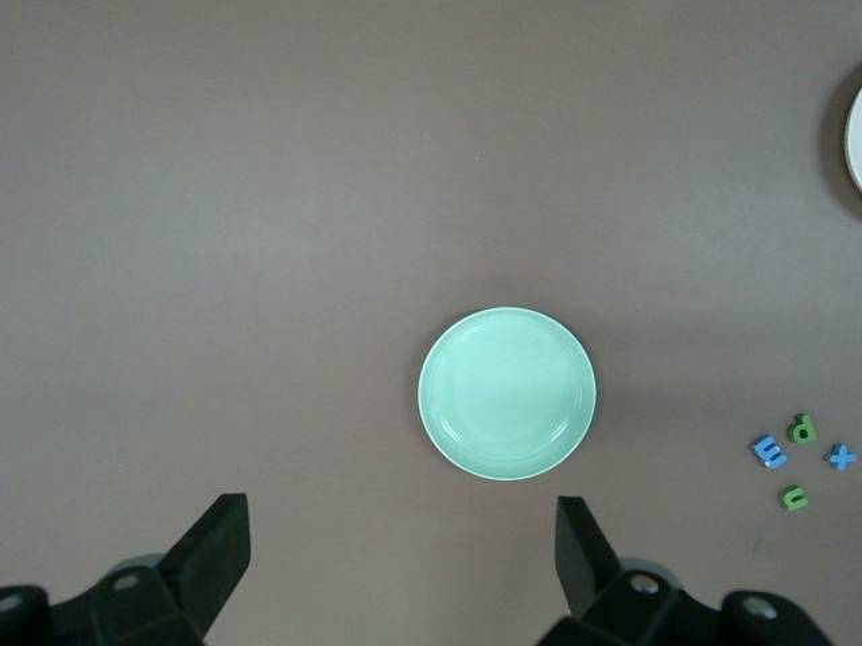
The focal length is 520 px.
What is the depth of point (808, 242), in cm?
59.1
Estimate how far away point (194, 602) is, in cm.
11.9
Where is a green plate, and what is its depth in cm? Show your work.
Pixel: (507, 380)
Edge pixels: (428, 354), (585, 433)
Span in pixels = √((585 − 428)² + (433 − 354)²) = 176 px
Real span ≈ 19.9 cm
Distance from the camera = focal length × real span ÷ span in pixels = 520 × 19.9 ÷ 176 = 58.8 cm
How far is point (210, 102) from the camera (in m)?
0.591
